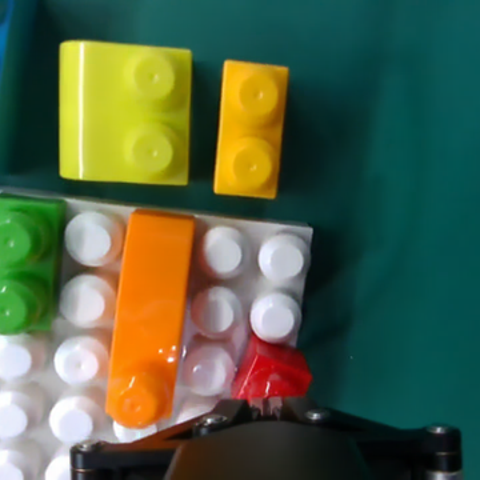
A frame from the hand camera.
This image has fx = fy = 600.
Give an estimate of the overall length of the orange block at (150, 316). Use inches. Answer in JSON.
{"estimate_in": 4}
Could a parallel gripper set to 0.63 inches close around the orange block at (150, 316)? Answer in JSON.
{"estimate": false}
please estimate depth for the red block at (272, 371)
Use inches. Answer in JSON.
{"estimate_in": 12}
